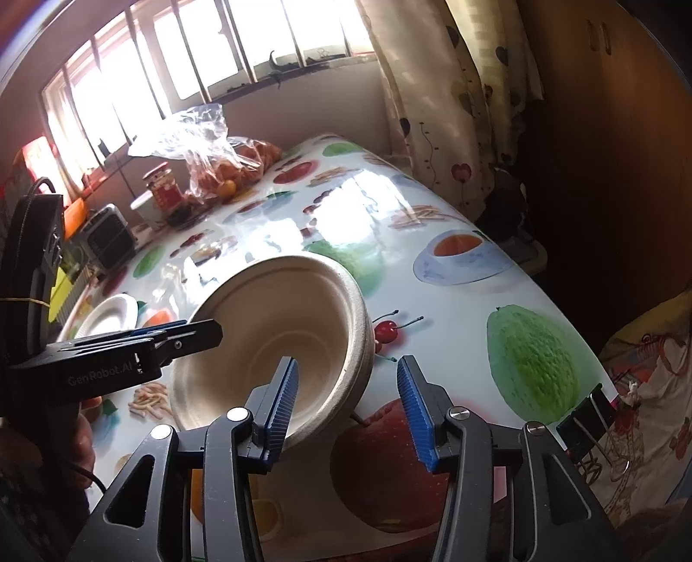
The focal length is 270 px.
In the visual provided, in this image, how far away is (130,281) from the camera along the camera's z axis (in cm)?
37.0

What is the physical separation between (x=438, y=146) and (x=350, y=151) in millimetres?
181

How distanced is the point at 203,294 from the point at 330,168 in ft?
0.974

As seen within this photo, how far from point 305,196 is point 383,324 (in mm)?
266

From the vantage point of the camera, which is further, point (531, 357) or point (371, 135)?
point (371, 135)

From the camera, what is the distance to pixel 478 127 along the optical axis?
42.0 cm

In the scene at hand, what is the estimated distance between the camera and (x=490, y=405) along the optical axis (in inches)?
5.20

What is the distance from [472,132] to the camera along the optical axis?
40.9cm

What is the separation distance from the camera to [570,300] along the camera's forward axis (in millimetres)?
710

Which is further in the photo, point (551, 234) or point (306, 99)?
point (551, 234)

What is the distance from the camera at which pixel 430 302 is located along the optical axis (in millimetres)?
194

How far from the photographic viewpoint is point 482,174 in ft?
1.557

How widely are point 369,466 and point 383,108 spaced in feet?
2.733

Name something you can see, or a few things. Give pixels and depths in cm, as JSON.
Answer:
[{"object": "beige paper bowl", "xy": [277, 311], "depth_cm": 18.0}]

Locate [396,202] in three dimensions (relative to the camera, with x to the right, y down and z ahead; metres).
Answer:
(0.060, -0.108, 0.298)

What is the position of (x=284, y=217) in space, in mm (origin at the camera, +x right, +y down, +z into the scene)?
(-84, -105, 352)

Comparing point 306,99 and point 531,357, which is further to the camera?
point 306,99

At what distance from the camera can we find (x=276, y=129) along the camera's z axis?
619 millimetres
